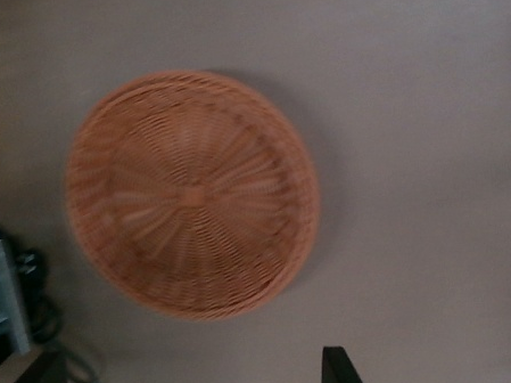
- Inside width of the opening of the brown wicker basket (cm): 27.5
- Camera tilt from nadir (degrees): 17
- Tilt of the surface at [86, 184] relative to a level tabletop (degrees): 53
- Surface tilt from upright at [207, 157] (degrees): 88
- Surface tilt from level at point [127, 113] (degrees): 53
